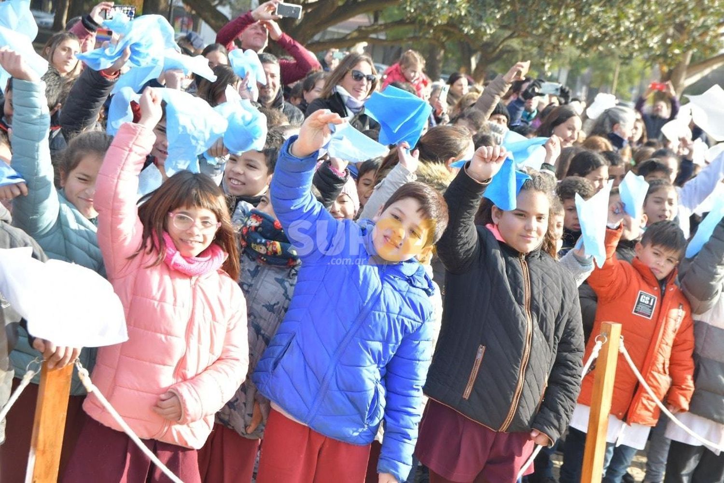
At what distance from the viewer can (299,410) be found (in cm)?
298

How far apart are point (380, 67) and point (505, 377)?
15009 millimetres

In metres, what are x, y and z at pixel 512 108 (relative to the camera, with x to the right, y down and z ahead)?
(1.50, -1.32, 8.70)

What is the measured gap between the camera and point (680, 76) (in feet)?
59.5

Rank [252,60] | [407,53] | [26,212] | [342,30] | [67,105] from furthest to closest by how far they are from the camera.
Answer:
[342,30] → [407,53] → [252,60] → [67,105] → [26,212]

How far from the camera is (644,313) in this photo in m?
4.43

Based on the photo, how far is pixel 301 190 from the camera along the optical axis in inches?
114

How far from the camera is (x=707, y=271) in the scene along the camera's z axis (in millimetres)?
4375

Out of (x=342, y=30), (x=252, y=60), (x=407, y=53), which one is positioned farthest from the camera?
(x=342, y=30)

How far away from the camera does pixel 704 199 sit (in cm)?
554

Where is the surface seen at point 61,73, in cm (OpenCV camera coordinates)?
(-171, -96, 497)

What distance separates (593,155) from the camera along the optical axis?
552 centimetres

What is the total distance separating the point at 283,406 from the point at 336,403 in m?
0.19

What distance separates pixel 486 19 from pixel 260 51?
643 cm

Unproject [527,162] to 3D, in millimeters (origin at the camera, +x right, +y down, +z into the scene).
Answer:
(743, -357, 3920)

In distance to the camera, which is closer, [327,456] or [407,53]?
[327,456]

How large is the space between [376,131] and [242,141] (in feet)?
5.28

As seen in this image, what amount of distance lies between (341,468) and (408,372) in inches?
16.2

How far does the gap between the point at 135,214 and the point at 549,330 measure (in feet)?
5.60

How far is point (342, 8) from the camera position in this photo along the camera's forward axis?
13227mm

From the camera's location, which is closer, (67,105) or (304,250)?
(304,250)

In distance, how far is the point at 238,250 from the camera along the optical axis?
309 centimetres

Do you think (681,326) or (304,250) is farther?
(681,326)
